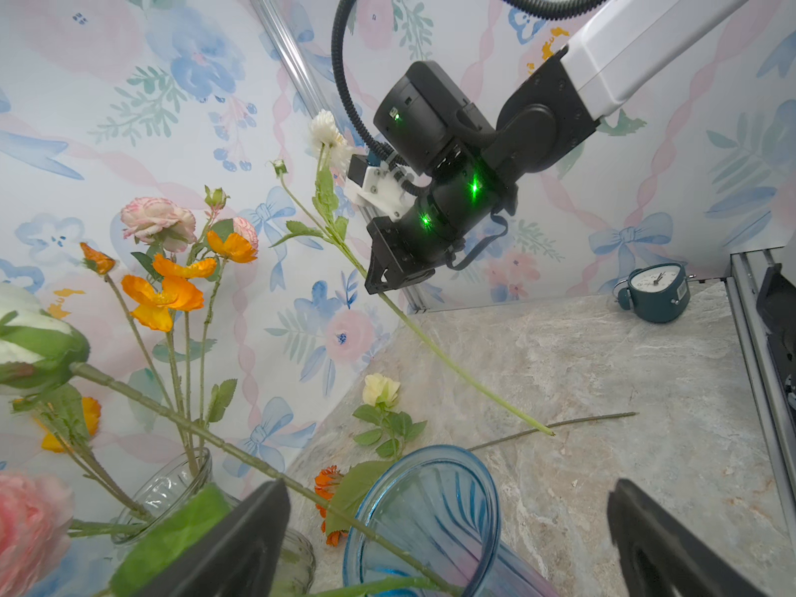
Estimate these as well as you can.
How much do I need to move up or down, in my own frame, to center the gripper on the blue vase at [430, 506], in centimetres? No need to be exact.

down by 14 centimetres

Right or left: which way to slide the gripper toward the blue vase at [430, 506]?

left

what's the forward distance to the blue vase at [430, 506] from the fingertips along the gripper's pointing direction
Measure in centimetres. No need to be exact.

9 centimetres

